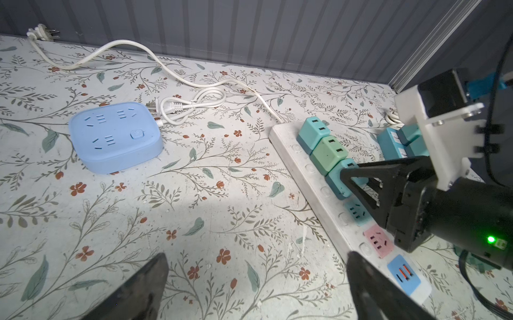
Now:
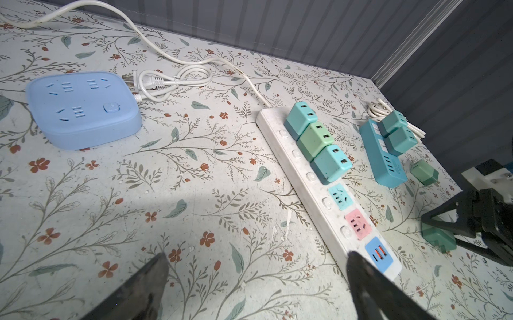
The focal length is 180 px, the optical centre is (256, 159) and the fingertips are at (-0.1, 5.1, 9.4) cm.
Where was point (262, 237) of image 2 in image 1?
[278, 254]
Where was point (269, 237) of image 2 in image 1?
[284, 254]
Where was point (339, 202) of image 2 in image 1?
[357, 217]
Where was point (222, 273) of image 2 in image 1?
[238, 291]
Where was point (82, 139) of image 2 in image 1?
[112, 164]
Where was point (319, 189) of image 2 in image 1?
[334, 204]
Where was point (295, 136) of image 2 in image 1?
[308, 151]
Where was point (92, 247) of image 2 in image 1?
[120, 264]
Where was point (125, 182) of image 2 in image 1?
[148, 201]
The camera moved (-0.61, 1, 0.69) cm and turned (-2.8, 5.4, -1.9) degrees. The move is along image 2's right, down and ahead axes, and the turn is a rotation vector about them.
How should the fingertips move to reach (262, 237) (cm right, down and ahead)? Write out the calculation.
Match in image 1: (278, 254)
Lens distortion: small
Corrected for the turn = (278, 254) rotated by (2.8, -5.4, 1.9) degrees = (258, 243)
Disparity in y = 243 - 237 = 6 px, too small to triangulate
Estimated depth ≈ 23.5 cm
Right of the camera ≈ 0.8 cm
Down from the camera ≈ 9.4 cm
Offset = (right, down, depth) - fingertips = (0.8, 9.4, 23.5) - (-0.1, 5.1, 9.4) = (0.9, 4.3, 14.1) cm
If I closed now, would that point be between the fingertips? no
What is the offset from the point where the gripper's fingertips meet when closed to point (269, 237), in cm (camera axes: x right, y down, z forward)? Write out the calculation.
Match in image 1: (284, 254)
Lens distortion: small
Corrected for the turn = (284, 254) rotated by (2.8, -5.4, 1.9) degrees = (263, 243)
Disparity in x = 263 - 269 = -6 px, too small to triangulate
Estimated depth ≈ 23.8 cm
Right of the camera ≈ 1.6 cm
Down from the camera ≈ 9.6 cm
Offset = (right, down, depth) - fingertips = (1.6, 9.6, 23.8) - (-0.1, 5.1, 9.4) = (1.7, 4.5, 14.4) cm
If I closed now, would that point be between the fingertips? no
